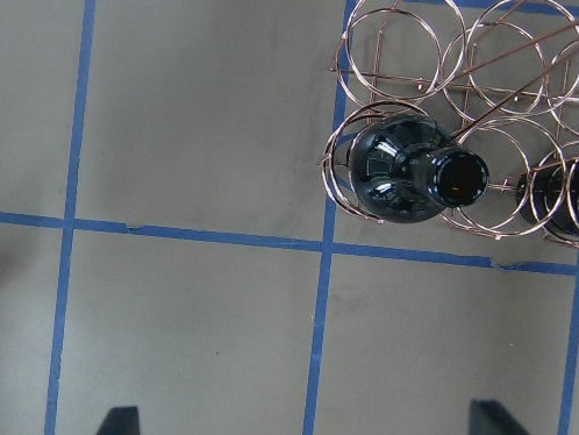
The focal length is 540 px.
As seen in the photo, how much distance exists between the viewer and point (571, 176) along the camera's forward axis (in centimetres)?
41.1

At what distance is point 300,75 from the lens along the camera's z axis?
50.2 centimetres

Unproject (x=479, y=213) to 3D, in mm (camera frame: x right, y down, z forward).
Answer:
(175, -4, 510)

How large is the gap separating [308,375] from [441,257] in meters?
0.165

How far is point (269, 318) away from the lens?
1.663 feet

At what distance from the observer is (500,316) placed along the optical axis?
20.22 inches

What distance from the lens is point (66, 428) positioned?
50.4 cm

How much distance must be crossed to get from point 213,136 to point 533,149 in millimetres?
295

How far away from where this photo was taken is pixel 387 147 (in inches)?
13.51

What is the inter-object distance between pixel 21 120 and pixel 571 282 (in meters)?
0.535

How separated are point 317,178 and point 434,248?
0.413ft

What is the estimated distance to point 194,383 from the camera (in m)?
0.506

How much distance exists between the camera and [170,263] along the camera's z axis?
503 millimetres

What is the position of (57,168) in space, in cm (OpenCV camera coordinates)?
(-21.8, -4.7, 49.8)

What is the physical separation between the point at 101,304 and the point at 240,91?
0.782 feet

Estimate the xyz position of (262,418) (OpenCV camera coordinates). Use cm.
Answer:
(-2.6, 18.9, 50.9)

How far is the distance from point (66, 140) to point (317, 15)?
26.1cm

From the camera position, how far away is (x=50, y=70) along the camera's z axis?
0.495m
